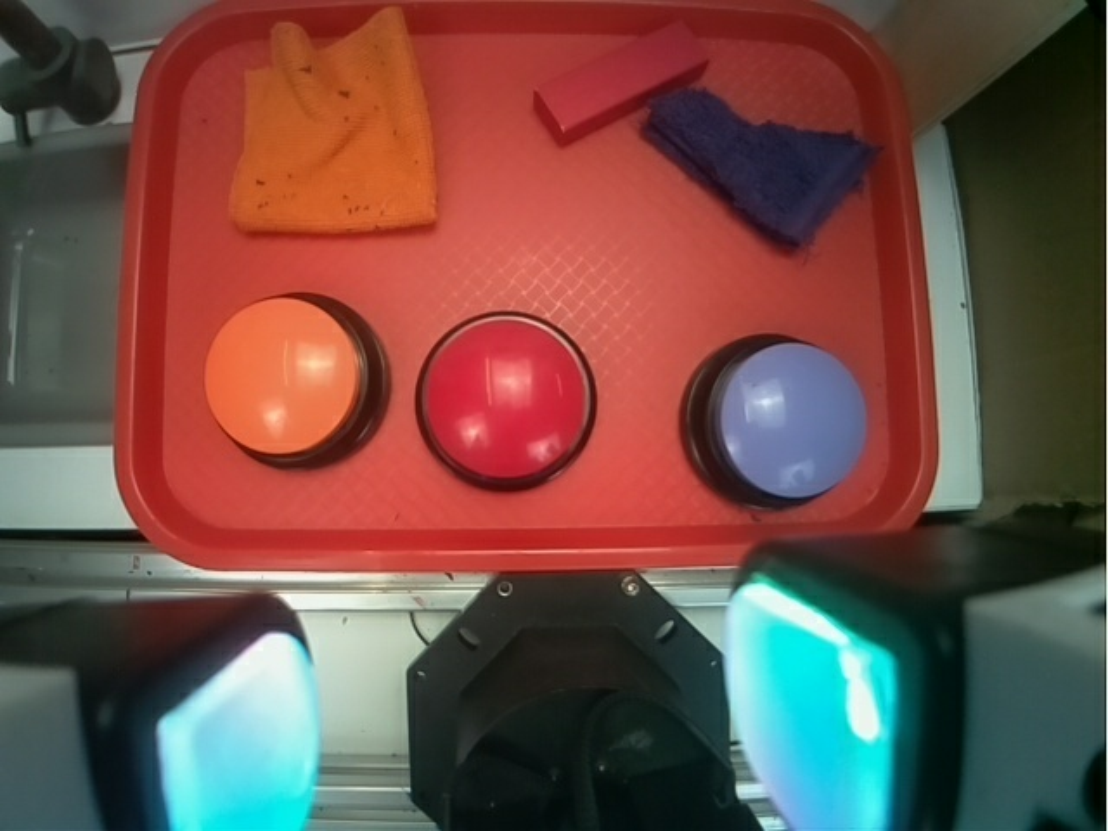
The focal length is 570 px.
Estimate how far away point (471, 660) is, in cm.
26.0
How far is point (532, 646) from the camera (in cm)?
25.2
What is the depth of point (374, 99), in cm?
28.6
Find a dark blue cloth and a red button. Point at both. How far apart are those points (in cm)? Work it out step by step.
Dark blue cloth: pixel (764, 158), depth ≈ 28.3 cm
Red button: pixel (504, 399), depth ≈ 25.6 cm
Offset in the image plane ≈ 18.0 cm
Depth offset = 28.3 - 25.6 = 2.7 cm
Straight-line distance = sqrt(offset in the image plane^2 + depth offset^2) = sqrt(18.0^2 + 2.7^2) = 18.2 cm
